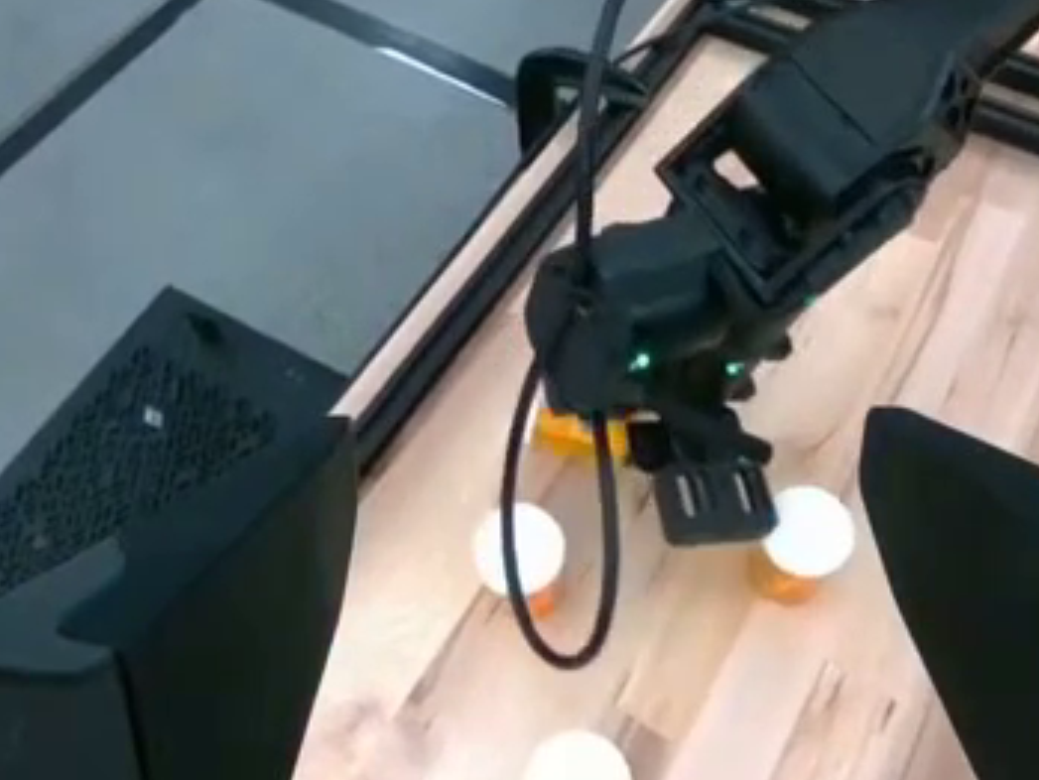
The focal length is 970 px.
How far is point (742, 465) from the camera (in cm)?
45.9
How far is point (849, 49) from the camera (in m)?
0.358
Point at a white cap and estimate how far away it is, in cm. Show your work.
Position in the image: (814, 540)
Endpoints: (800, 577), (822, 490)
Span in pixels = √((822 − 800)² + (577 − 490)²) = 90 px
Physical span ≈ 4.4 cm
Depth = focal length × physical span / span in pixels = 970 × 4.4 / 90 = 47.4 cm
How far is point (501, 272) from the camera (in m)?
0.636
